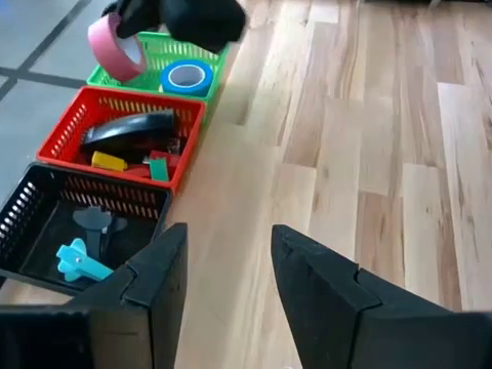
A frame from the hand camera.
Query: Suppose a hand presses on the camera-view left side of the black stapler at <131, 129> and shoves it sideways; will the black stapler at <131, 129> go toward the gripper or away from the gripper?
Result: Toward the gripper
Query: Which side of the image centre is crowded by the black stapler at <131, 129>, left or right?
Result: Left
